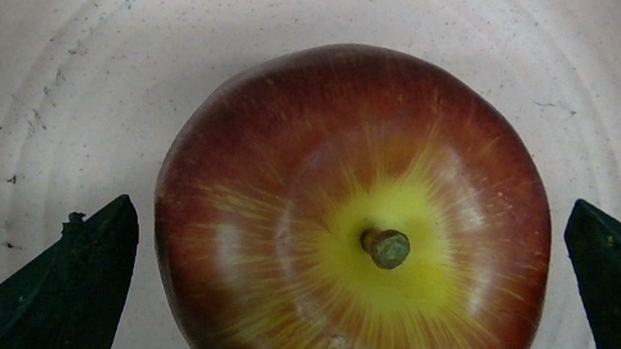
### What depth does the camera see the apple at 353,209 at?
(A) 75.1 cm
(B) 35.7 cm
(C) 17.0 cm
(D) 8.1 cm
(D) 8.1 cm

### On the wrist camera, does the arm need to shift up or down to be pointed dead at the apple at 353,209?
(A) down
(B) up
(B) up

